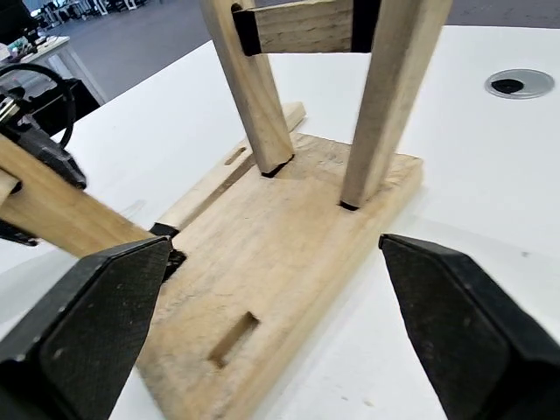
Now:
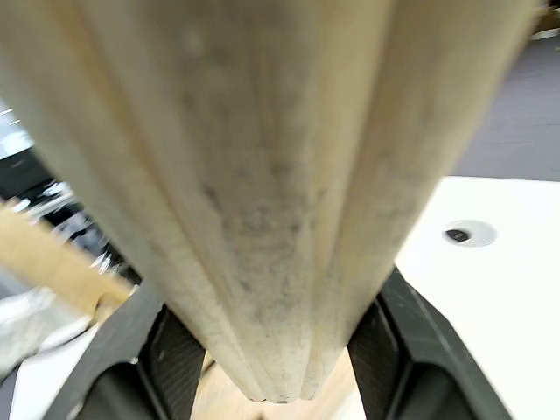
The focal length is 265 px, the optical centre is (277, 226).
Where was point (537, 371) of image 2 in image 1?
out of view
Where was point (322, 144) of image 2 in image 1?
out of view
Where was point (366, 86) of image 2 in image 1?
out of view
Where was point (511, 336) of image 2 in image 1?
out of view
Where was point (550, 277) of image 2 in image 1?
out of view
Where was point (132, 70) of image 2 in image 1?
out of view
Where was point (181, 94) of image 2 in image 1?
out of view
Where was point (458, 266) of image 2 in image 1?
[509, 119]
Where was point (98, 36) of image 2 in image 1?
out of view
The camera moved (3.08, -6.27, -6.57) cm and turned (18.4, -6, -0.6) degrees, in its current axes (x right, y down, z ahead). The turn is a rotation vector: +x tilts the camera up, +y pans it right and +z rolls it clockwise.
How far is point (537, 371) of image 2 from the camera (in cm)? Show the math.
Match in image 1: out of view, so can't triangulate
Estimated depth ≈ 19.6 cm
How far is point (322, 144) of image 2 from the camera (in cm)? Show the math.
Match in image 1: out of view, so can't triangulate
Estimated depth ≈ 4.2 cm
